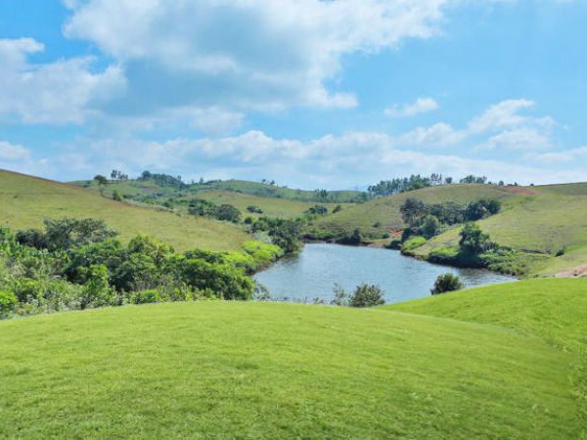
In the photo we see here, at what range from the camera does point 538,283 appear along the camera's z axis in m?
30.7

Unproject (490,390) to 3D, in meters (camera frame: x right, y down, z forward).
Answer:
(6.29, 5.44, 13.70)

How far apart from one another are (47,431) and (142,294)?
34.1 meters

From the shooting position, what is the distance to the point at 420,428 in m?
11.1

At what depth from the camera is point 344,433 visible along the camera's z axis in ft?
34.5

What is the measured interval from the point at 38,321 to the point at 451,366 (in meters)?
17.1

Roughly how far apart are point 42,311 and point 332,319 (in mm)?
24531

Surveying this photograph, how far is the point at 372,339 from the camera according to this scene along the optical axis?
1775 centimetres

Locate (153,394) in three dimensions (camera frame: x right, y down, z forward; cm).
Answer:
(-361, 453, 1177)

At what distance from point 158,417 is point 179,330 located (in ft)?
22.2

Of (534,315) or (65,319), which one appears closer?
(65,319)

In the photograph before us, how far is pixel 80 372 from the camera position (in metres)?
13.1

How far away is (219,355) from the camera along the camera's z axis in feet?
47.3

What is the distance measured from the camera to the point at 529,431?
11786 mm

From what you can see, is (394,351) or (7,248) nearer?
(394,351)

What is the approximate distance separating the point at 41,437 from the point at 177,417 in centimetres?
279

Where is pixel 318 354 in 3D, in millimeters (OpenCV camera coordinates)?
(871, 4598, 15100)

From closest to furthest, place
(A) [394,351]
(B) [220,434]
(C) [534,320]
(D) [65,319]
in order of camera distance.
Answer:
1. (B) [220,434]
2. (A) [394,351]
3. (D) [65,319]
4. (C) [534,320]

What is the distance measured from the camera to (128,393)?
11803 mm

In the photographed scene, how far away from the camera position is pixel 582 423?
13040mm

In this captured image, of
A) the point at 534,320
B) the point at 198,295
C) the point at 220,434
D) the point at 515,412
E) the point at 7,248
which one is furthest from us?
the point at 7,248

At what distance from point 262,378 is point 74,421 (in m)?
4.71
